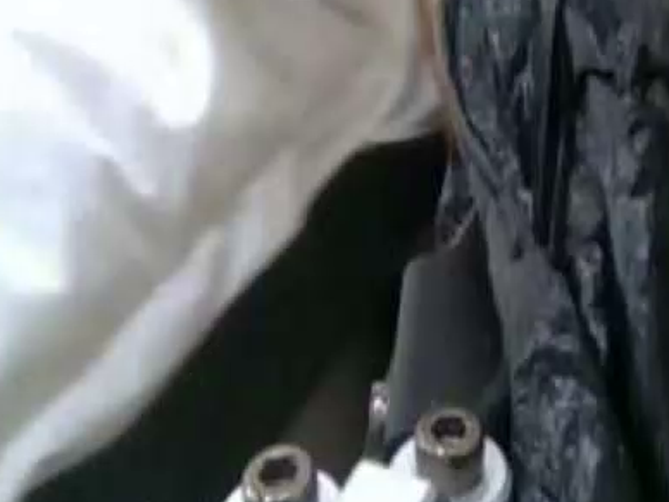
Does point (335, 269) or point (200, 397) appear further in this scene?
point (335, 269)

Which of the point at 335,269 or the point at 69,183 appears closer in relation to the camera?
the point at 69,183

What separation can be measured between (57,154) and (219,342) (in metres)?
0.180

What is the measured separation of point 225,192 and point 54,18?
122mm

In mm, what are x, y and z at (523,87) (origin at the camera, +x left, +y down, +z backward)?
(-26, -17, -113)

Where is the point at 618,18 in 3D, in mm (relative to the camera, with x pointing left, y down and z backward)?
(-38, -23, -106)

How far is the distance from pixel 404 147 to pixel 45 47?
0.396 meters

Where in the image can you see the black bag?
(609, 183)

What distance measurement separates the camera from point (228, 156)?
531mm

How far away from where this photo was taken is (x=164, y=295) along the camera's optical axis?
0.491 m

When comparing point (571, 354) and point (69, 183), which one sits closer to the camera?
point (571, 354)

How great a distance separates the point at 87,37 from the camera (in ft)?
1.541

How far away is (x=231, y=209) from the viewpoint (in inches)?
21.25

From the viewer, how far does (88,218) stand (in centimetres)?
44.4

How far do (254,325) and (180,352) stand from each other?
12.5 cm

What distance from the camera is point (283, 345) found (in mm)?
667

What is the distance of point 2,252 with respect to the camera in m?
0.406

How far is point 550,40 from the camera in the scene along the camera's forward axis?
110mm
